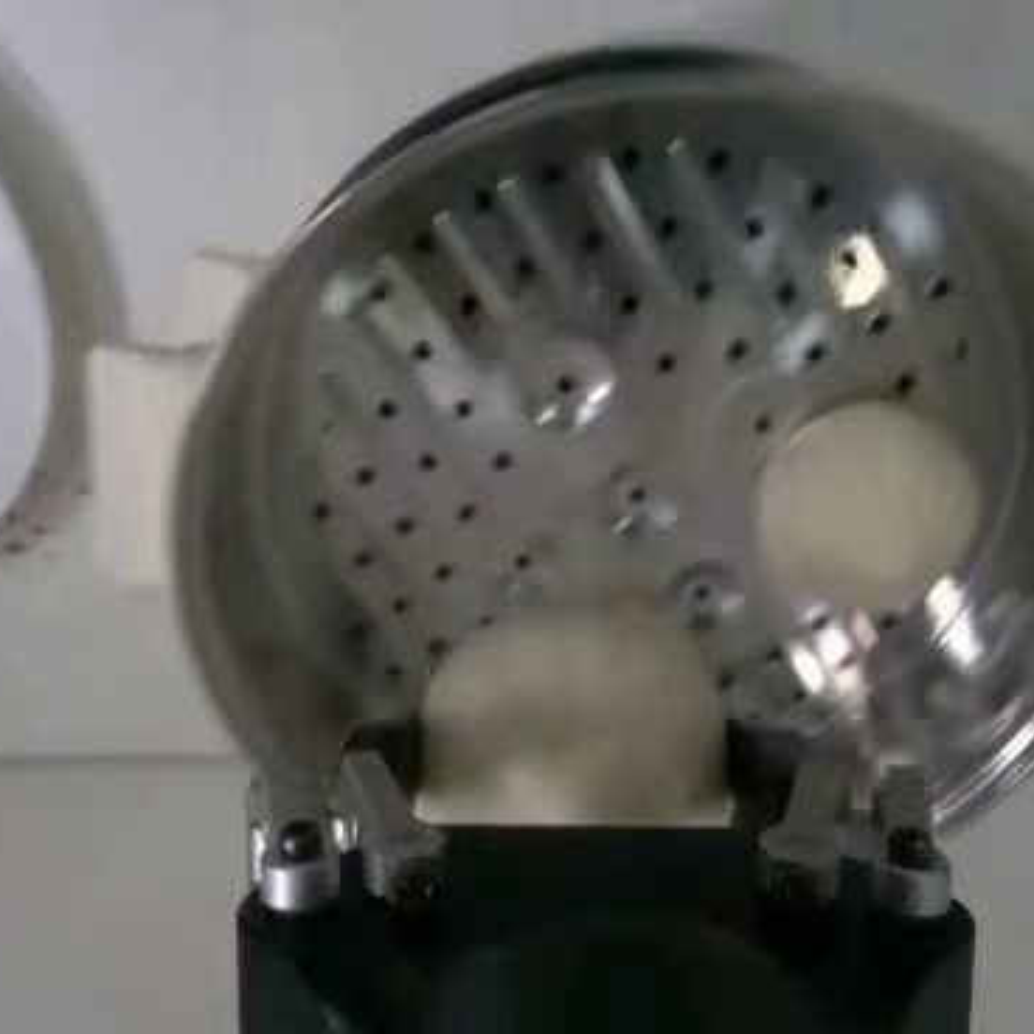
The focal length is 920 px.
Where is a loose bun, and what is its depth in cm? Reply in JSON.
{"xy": [866, 501], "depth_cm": 31.2}
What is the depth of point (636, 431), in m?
0.336
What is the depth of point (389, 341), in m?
0.317
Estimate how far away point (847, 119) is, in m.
0.227
